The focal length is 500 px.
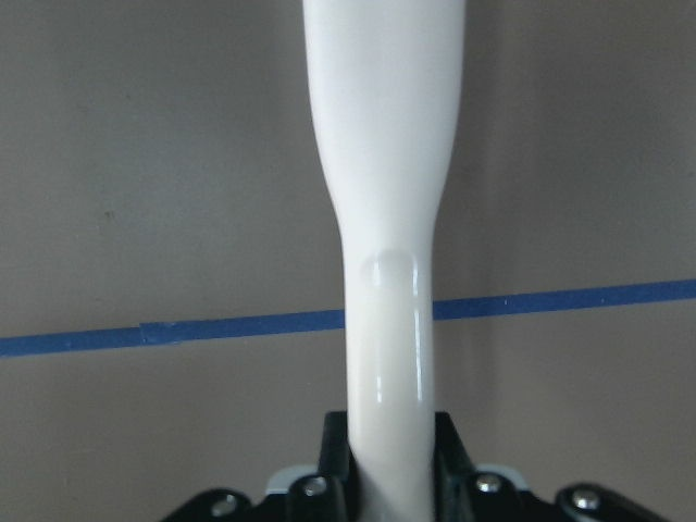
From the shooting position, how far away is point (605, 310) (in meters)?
0.244

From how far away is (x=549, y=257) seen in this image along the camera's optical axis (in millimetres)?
236

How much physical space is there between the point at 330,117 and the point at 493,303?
151mm

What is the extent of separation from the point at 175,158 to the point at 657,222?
0.221 metres

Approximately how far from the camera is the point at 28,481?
10.09 inches

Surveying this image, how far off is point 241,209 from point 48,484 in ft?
0.584

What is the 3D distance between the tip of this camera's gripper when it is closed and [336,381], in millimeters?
91

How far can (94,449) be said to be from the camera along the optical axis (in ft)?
0.829

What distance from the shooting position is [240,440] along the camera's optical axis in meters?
0.254

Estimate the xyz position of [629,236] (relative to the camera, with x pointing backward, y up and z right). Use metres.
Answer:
(-0.235, 0.010, 0.129)

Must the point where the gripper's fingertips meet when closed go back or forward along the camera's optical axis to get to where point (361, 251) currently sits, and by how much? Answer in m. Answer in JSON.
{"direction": "back", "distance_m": 0.035}

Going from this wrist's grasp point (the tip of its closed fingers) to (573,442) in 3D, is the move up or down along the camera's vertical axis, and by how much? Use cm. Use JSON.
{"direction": "down", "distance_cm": 3.6}

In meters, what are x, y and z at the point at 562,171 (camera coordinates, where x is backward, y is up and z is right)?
(-0.226, 0.039, 0.094)

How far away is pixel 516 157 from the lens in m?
0.224

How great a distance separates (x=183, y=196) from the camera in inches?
8.77

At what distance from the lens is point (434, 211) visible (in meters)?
0.127

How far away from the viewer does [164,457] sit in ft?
0.837

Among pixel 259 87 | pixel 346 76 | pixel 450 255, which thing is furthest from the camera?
pixel 450 255

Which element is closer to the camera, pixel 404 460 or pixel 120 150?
pixel 404 460

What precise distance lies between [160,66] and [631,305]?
241mm

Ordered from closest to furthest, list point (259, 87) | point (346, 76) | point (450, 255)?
1. point (346, 76)
2. point (259, 87)
3. point (450, 255)

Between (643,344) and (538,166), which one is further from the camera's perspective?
(643,344)

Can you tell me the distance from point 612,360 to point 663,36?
5.94 inches

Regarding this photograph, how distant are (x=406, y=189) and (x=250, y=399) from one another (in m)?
0.168

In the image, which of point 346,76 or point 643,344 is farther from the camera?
point 643,344

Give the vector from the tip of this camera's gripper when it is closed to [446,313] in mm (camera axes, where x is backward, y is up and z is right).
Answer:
(-82, 33, 33)

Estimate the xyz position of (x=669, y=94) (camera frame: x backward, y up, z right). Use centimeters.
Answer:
(-21.9, 7.2, 13.8)
